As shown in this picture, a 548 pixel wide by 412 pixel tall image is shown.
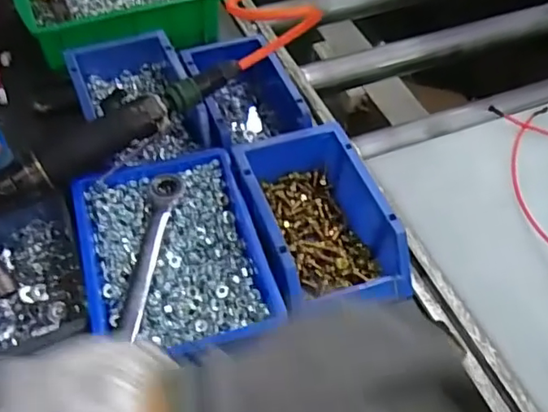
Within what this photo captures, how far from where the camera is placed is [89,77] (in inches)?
24.04

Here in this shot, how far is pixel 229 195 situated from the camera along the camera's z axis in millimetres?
525

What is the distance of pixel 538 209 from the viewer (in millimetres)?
597

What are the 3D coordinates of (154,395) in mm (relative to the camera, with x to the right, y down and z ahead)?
(-55, 87, 256)

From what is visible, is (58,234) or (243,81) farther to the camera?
(243,81)

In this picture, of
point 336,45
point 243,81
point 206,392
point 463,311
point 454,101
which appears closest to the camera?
point 206,392

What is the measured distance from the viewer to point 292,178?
574 millimetres

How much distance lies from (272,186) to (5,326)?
272 mm

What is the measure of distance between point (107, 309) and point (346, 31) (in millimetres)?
876

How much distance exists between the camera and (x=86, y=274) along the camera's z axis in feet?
1.49

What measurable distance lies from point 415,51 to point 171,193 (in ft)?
1.50

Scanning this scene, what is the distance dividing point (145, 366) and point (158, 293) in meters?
0.20

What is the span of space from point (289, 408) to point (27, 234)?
1.171 feet

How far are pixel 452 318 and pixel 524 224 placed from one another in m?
0.15

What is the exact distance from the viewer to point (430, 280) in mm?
552

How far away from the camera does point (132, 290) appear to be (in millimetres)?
451

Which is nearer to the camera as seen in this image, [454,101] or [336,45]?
[336,45]

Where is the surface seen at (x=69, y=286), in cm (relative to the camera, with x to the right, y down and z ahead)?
(-18.4, 7.2, 50.3)

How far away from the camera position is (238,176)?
1.689ft

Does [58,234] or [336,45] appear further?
[336,45]

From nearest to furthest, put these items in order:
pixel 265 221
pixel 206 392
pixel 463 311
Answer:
pixel 206 392 → pixel 265 221 → pixel 463 311

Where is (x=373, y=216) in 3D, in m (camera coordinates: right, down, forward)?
(0.091, 0.010, 0.510)

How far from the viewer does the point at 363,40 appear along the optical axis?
45.18 inches
